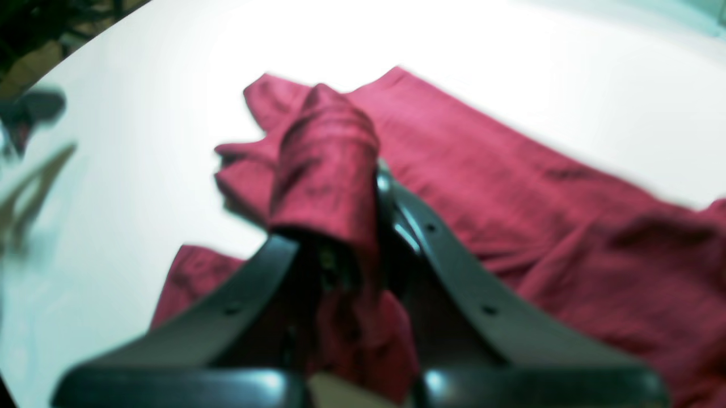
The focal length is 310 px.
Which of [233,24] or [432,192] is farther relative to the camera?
[233,24]

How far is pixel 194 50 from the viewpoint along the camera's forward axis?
16.17 inches

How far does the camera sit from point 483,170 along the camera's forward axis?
0.26 m

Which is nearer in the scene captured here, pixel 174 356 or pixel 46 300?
pixel 174 356

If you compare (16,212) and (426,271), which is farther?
(16,212)

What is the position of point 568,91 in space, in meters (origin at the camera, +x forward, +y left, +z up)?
(0.302, -0.200, 0.111)

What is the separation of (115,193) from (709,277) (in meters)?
0.47

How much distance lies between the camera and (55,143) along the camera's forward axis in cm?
34.0

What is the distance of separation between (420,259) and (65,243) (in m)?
0.34

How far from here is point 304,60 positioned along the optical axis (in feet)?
1.23

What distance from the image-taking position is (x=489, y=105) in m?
0.30

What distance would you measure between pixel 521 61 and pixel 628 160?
15.0 centimetres

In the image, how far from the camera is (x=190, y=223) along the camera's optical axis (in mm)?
269

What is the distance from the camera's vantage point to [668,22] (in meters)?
0.35

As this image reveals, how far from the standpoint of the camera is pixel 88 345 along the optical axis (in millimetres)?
221

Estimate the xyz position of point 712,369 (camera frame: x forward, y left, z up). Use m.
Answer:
(0.175, -0.202, -0.095)

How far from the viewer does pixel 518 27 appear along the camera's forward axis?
14.49 inches

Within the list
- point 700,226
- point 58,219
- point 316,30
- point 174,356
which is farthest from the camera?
point 316,30

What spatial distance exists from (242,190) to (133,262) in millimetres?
107

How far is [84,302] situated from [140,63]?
32.2 cm

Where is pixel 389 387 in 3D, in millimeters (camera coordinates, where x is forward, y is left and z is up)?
(193, -16, -114)

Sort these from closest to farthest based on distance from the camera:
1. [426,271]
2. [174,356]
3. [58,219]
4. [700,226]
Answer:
[174,356], [426,271], [700,226], [58,219]

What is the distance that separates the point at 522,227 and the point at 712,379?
0.428 ft
